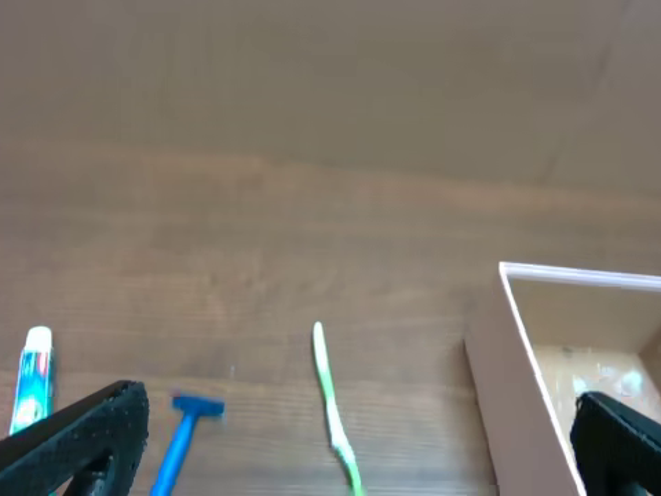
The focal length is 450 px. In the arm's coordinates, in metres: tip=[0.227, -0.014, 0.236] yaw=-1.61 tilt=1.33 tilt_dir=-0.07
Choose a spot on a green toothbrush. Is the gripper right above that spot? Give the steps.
Green toothbrush: pixel (339, 442)
Spot straight below the gripper: below the image
Offset right in the image ≈ 0.023 m
Offset up in the image ≈ 0.113 m
Image right, in the arm's axes = (cos(yaw), sin(yaw)) = (cos(-1.61), sin(-1.61)) = (-0.039, -0.999)
Image up, in the arm's axes = (-sin(yaw), cos(yaw)) = (0.999, -0.039)
Move = offset right * image right + offset up * image up = 0.023 * (-0.039, -0.999) + 0.113 * (0.999, -0.039) = (0.112, -0.027) m
Goal = tip + move = (0.227, -0.014) + (0.112, -0.027) = (0.339, -0.041) m
Length of the move = sqrt(0.112^2 + (-0.027)^2) = 0.115 m
Lined up (within 0.02 m)? 0.115 >= 0.02, so no
